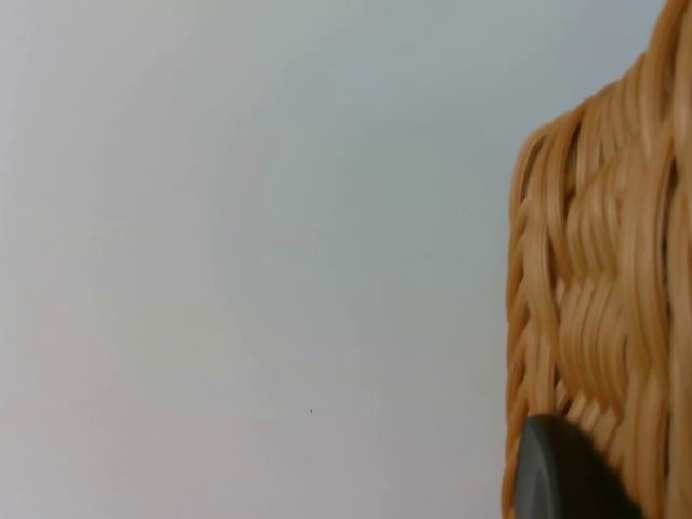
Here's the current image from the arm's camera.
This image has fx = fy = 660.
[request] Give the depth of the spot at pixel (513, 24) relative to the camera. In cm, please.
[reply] It's 33.3 cm away.
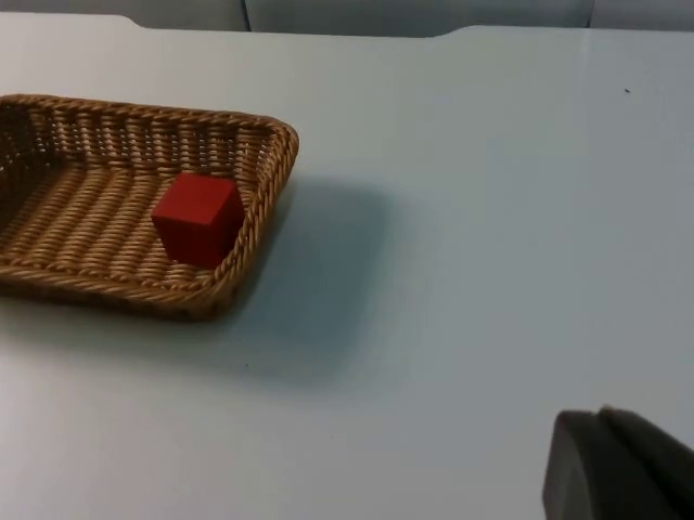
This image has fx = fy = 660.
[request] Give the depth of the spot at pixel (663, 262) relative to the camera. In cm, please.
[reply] It's 50.3 cm away.
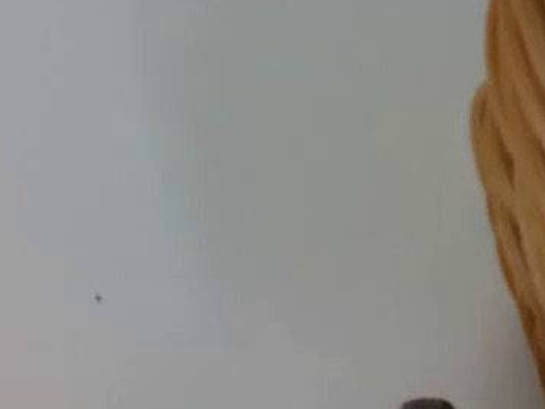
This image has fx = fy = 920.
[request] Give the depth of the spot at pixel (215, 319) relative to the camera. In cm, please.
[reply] It's 15.7 cm away.
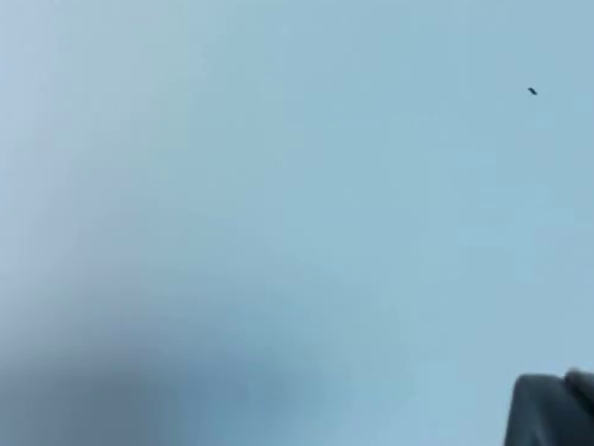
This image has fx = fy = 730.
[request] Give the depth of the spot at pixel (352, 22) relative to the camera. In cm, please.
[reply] It's 45.1 cm away.
